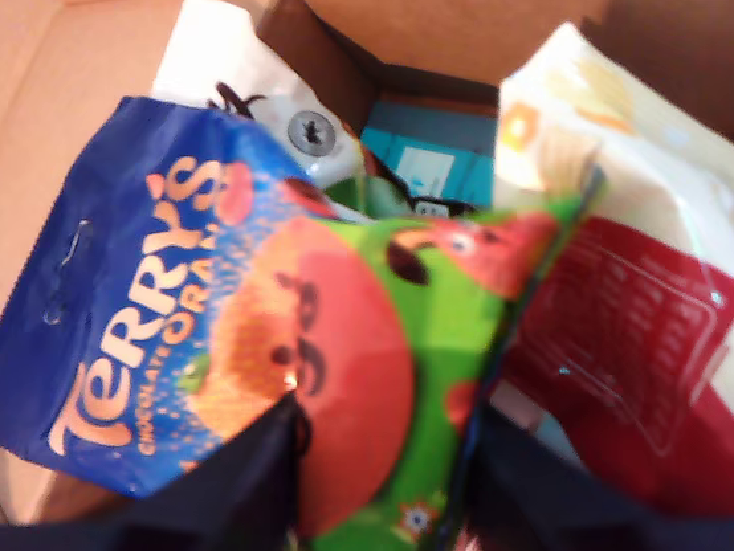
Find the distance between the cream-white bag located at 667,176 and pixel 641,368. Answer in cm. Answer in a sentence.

The straight-line distance between the cream-white bag located at 667,176 and pixel 641,368 is 3.3 centimetres.

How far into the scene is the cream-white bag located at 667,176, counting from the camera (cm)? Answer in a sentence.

Measured from the camera, the cream-white bag located at 667,176 is 10.4 centimetres away.

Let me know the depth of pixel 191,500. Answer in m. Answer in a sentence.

Pixel 191,500 is at a depth of 0.086 metres.

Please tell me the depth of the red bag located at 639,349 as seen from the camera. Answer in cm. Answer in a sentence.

In this image, the depth of the red bag located at 639,349 is roughly 10.3 centimetres.

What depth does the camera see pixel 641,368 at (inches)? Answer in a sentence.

From the viewpoint of this photo, pixel 641,368 is 4.0 inches away.

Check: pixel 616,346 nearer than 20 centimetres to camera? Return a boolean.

True

